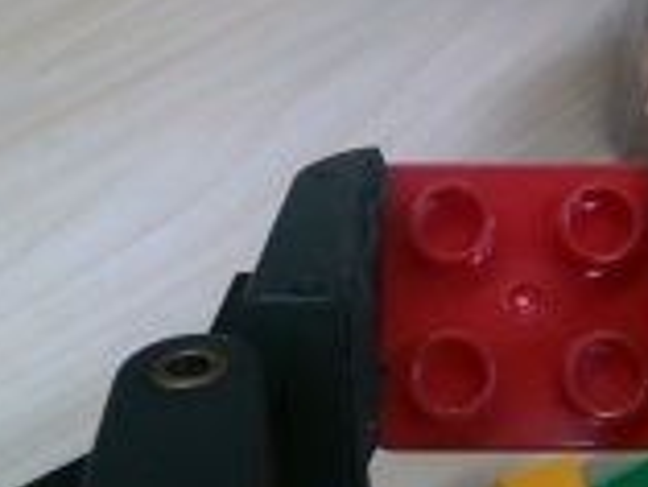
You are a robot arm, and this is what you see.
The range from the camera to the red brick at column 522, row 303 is 10.4 centimeters.
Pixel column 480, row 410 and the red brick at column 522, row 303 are 1.3 centimeters apart.
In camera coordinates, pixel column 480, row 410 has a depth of 10.1 centimeters.
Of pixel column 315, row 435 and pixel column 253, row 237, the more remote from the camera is pixel column 253, row 237.
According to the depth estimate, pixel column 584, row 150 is 27.4 centimeters from the camera.
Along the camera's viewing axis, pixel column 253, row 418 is 6.8 centimeters out.
